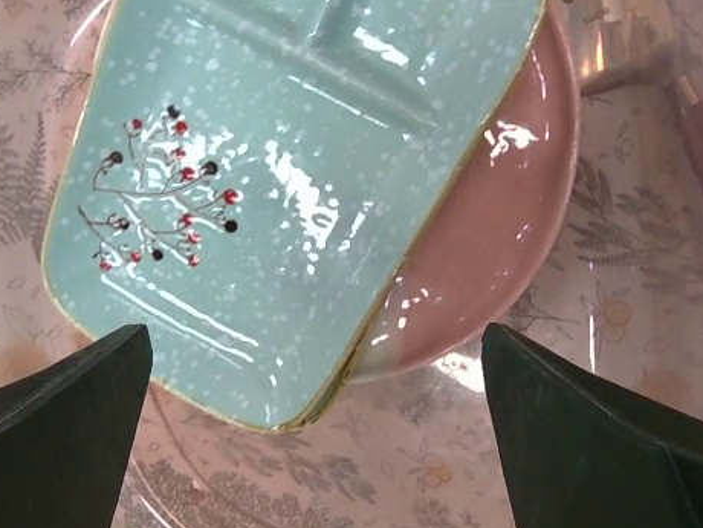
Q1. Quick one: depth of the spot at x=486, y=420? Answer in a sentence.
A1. The range from the camera to the spot at x=486, y=420 is 274mm.

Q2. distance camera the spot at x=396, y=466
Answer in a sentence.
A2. The distance from the camera to the spot at x=396, y=466 is 289mm.

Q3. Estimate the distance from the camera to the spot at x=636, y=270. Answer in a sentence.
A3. From the lens, the spot at x=636, y=270 is about 246mm away.

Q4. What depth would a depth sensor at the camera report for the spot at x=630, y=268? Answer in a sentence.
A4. The distance from the camera to the spot at x=630, y=268 is 247mm.

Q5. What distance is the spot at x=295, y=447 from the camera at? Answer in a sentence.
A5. From the lens, the spot at x=295, y=447 is about 299mm away.

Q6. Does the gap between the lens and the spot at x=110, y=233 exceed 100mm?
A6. yep

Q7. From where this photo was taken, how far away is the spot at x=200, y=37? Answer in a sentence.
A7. From the lens, the spot at x=200, y=37 is about 220mm away.

